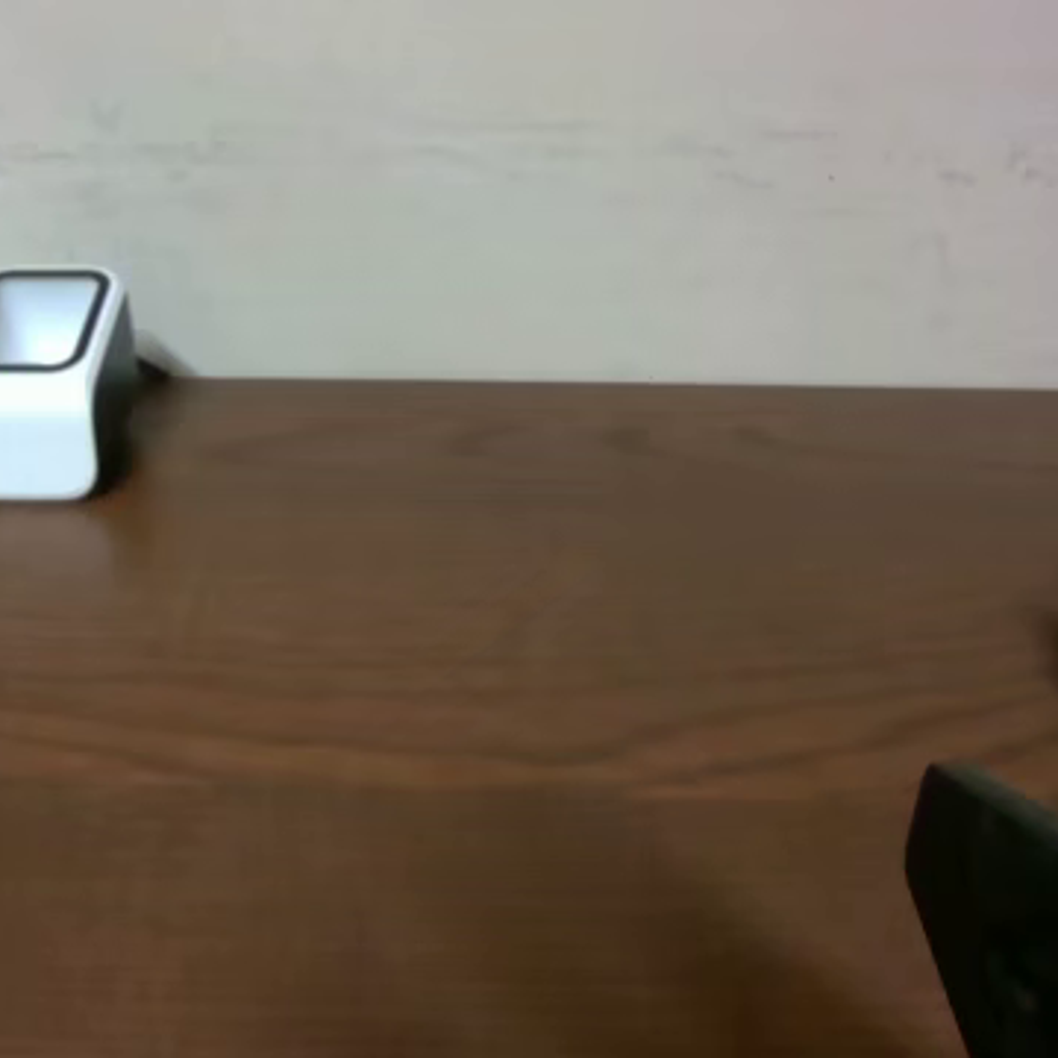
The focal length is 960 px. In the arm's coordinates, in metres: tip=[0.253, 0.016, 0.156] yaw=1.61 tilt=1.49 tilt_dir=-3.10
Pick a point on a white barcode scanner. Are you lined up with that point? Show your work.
White barcode scanner: pixel (24, 392)
Where the gripper would land if lowered straight down: below the picture
Gap right in the picture ≈ -0.186 m
Gap up in the picture ≈ 0.363 m
Picture right, in the arm's axes = (cos(yaw), sin(yaw)) = (cos(1.61), sin(1.61)) = (-0.039, 0.999)
Picture up, in the arm's axes = (-sin(yaw), cos(yaw)) = (-0.999, -0.039)
Move = gap right · picture right + gap up · picture up = -0.186 · (-0.039, 0.999) + 0.363 · (-0.999, -0.039) = (-0.355, -0.200) m
New position = tip + move = (0.253, 0.016) + (-0.355, -0.200) = (-0.102, -0.184) m
Distance to move = √((-0.355)² + (-0.200)²) = 0.407 m
Lined up (within 0.02 m)? 0.407 ≥ 0.02, so no
